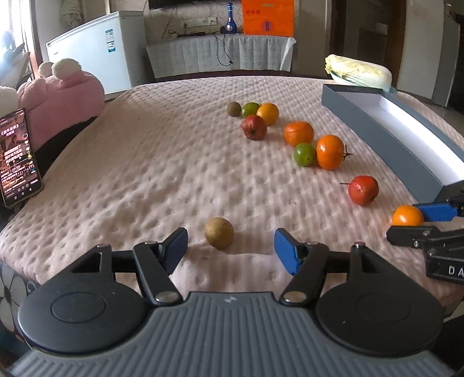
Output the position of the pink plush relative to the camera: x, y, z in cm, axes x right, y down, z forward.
(-30.1, -14.9, 28.1)

